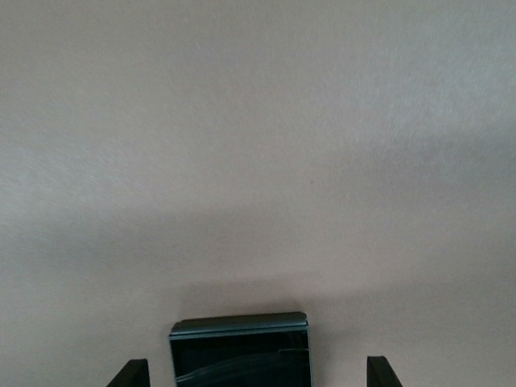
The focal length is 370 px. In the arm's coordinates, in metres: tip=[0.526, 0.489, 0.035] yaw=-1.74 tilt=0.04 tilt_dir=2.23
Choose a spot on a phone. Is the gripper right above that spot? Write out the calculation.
Phone: at (243, 386)
Where the gripper would land: (260, 349)
Gap right in the image ≈ -0.009 m
Gap up in the image ≈ -0.019 m
Image right, in the arm's axes = (cos(yaw), sin(yaw)) = (cos(-1.74), sin(-1.74)) = (-0.168, -0.986)
Image up, in the arm's axes = (-sin(yaw), cos(yaw)) = (0.986, -0.168)
Move = gap right × image right + gap up × image up = -0.009 × (-0.168, -0.986) + (-0.019) × (0.986, -0.168) = (-0.017, 0.012) m
Target = tip + move = (0.526, 0.489) + (-0.017, 0.012) = (0.509, 0.501) m
Distance to move = √((-0.017)² + 0.012²) = 0.021 m
Lined up (within 0.02 m)? 0.021 ≥ 0.02, so no
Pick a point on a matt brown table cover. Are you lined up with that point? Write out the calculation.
Matt brown table cover: at (280, 143)
Where the gripper would land: (260, 349)
Gap right in the image ≈ 0.010 m
Gap up in the image ≈ 0.099 m
Image right, in the arm's axes = (cos(yaw), sin(yaw)) = (cos(-1.74), sin(-1.74)) = (-0.168, -0.986)
Image up, in the arm's axes = (-sin(yaw), cos(yaw)) = (0.986, -0.168)
Move = gap right × image right + gap up × image up = 0.010 × (-0.168, -0.986) + 0.099 × (0.986, -0.168) = (0.096, -0.026) m
Target = tip + move = (0.526, 0.489) + (0.096, -0.026) = (0.622, 0.463) m
Distance to move = √(0.096² + (-0.026)²) = 0.099 m
Lined up (within 0.02 m)? 0.099 ≥ 0.02, so no
